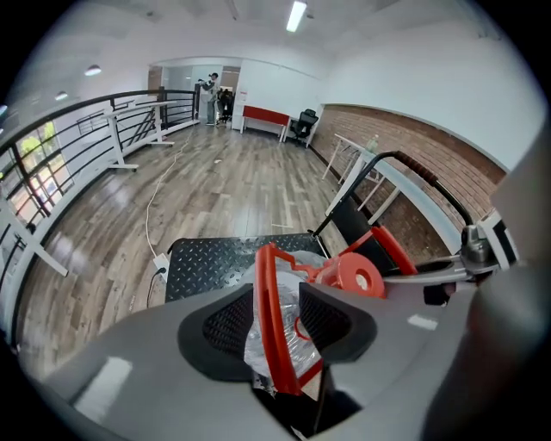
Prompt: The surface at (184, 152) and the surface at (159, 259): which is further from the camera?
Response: surface at (184, 152)

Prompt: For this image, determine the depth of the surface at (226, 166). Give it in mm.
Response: 995

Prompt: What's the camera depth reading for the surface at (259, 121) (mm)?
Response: 2109

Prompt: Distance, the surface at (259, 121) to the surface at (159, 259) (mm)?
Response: 2723

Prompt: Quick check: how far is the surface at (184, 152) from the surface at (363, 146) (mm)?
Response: 1797

